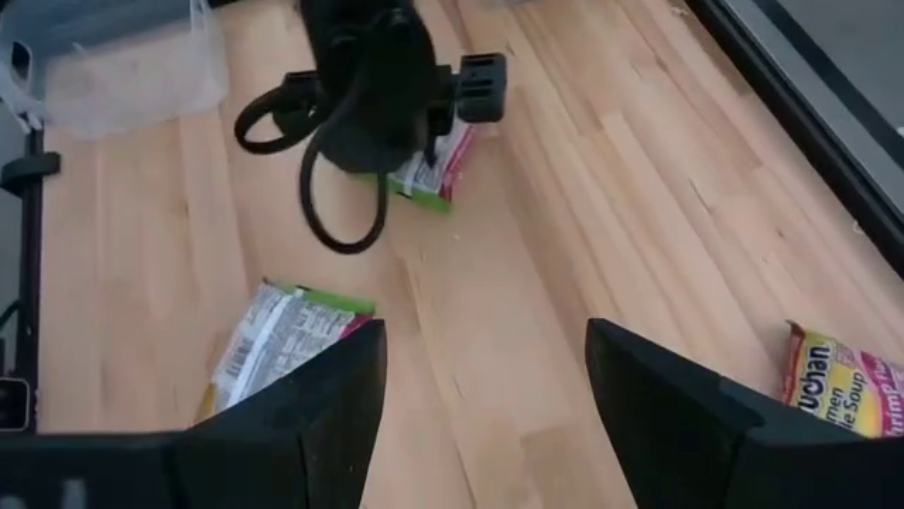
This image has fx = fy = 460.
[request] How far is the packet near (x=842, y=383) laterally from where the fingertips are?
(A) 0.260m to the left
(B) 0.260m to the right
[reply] B
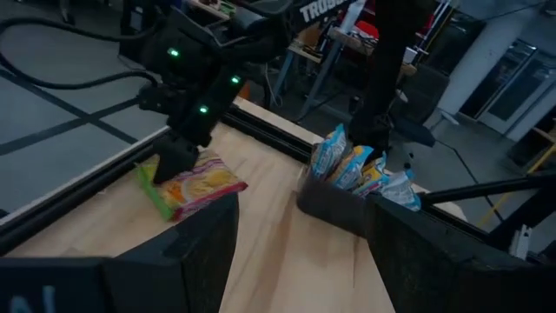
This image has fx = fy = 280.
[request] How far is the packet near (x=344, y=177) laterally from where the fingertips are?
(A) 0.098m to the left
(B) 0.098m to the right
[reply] B
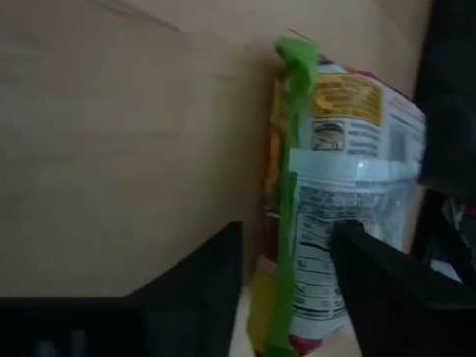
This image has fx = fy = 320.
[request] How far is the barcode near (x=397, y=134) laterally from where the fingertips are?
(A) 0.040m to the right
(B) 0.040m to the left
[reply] A
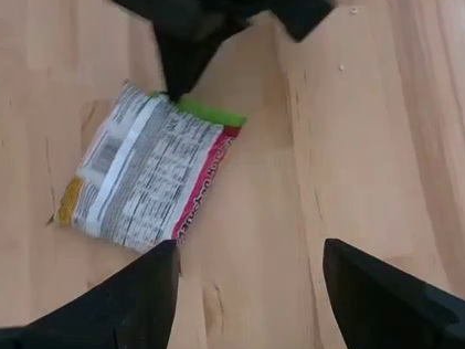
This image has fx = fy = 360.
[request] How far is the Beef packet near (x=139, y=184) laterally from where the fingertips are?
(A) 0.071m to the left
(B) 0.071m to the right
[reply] A
